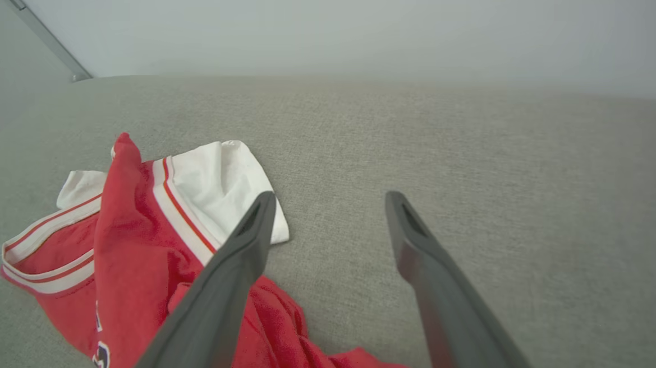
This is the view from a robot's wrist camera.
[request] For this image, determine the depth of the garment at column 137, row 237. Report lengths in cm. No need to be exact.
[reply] approx. 19 centimeters
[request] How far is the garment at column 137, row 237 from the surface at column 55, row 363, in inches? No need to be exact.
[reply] approx. 5 inches
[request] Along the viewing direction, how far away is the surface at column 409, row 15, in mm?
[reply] approx. 426 millimeters
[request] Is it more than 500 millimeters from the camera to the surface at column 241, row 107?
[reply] no
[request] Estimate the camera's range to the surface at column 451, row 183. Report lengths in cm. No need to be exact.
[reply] approx. 23 centimeters
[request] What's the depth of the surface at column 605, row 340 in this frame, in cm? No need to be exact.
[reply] approx. 15 centimeters
